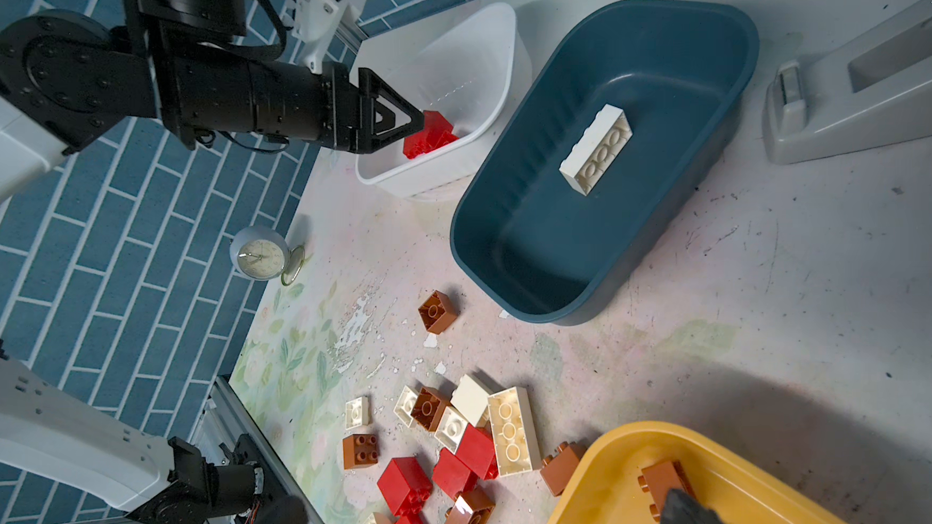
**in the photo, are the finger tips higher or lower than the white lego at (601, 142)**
Lower.

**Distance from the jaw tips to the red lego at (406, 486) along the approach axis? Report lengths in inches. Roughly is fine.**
7 in.

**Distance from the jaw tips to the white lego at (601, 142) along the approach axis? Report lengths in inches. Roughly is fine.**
11 in.

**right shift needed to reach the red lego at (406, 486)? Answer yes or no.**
No.

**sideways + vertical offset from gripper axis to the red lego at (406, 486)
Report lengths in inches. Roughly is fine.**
Left: 3 in, then down: 8 in.

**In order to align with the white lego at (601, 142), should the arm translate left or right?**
Right.

